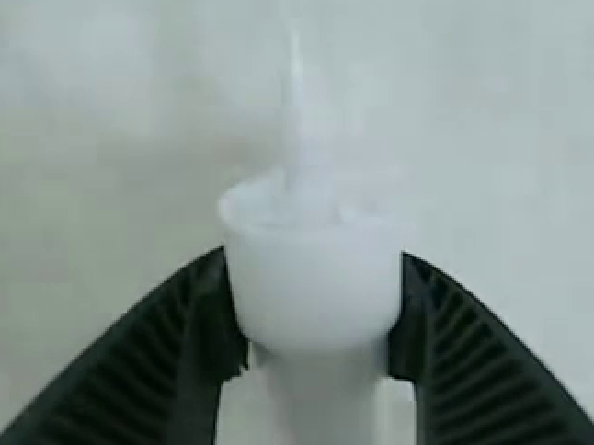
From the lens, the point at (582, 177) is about 0.161 meters away.
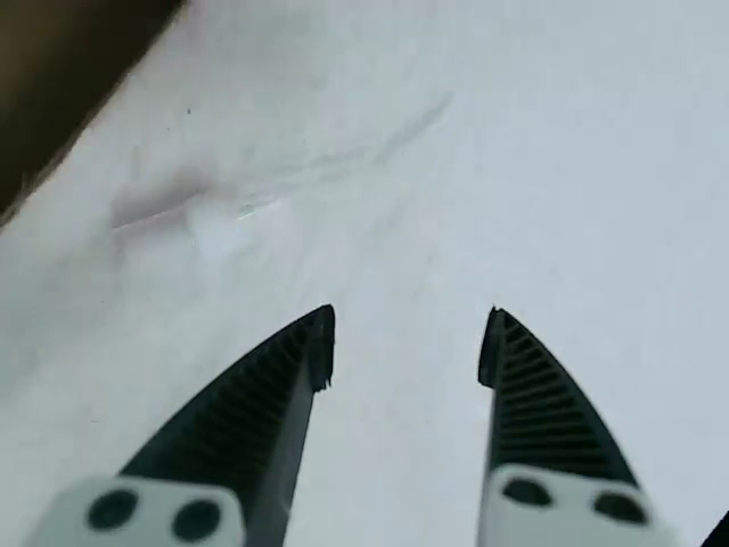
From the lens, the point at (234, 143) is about 0.218 meters away.
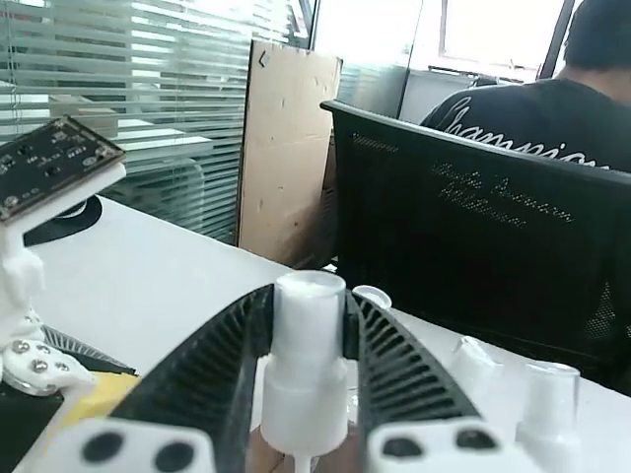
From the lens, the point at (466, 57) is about 2.576 meters away.
